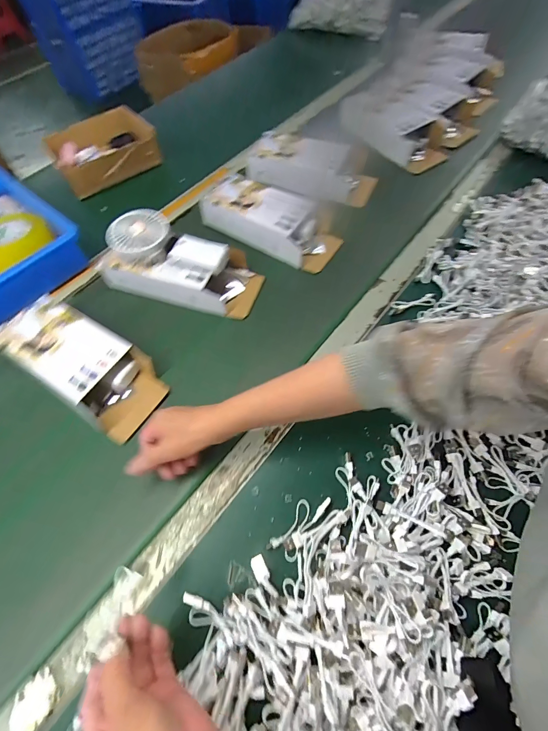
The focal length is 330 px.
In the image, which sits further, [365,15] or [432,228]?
[365,15]

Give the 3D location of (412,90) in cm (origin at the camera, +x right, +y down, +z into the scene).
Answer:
(30.9, -61.2, 73.2)

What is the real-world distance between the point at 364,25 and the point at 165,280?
1.034m

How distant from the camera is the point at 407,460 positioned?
0.394 metres

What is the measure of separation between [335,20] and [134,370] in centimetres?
131.5

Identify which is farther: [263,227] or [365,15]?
[365,15]

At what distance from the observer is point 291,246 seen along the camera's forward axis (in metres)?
0.560

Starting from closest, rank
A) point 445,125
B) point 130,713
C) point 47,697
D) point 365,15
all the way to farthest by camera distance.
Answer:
point 130,713 → point 47,697 → point 445,125 → point 365,15

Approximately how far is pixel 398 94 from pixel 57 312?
81.3cm

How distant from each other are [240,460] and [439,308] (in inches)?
14.29

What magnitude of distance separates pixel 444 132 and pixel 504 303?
0.527m

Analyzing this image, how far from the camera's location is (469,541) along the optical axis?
35.4 cm

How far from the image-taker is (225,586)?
0.351m

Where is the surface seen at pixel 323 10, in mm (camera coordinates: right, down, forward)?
(159, -1131, 1050)

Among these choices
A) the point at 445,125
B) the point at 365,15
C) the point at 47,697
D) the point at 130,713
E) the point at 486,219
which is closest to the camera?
the point at 130,713

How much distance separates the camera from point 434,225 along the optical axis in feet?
1.965

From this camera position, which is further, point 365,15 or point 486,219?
point 365,15

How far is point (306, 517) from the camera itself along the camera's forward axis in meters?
0.380

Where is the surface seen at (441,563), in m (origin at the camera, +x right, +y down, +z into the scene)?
(0.173, 0.204, 0.339)

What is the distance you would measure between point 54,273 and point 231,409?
43.2 centimetres

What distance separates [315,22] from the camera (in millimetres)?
1100

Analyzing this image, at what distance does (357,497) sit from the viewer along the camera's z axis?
1.251ft

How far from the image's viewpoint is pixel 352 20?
37.91 inches
